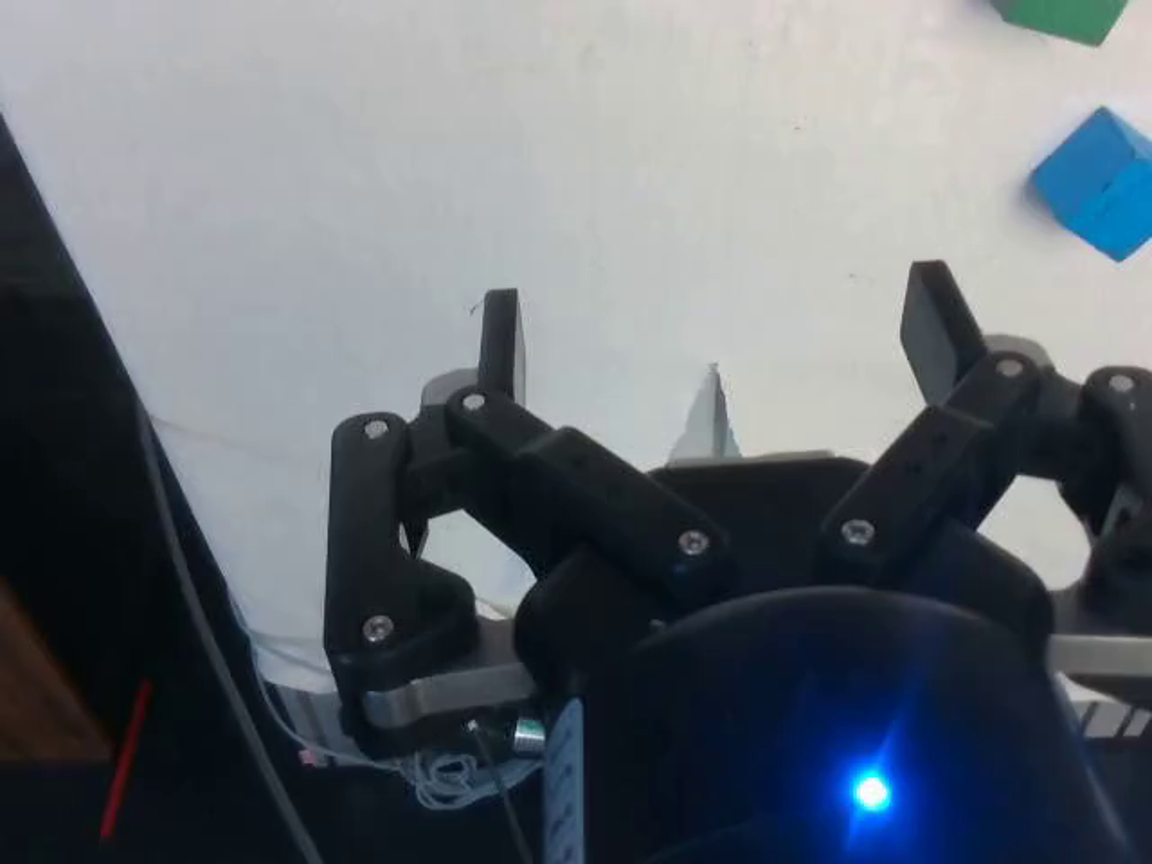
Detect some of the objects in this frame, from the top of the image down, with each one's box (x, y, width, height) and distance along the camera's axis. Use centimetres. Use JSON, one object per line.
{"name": "blue cube", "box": [1033, 108, 119, 153], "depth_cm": 55.7}
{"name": "brown wooden board", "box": [0, 581, 110, 180], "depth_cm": 109.1}
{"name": "red stick", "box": [99, 679, 54, 163], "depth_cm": 117.9}

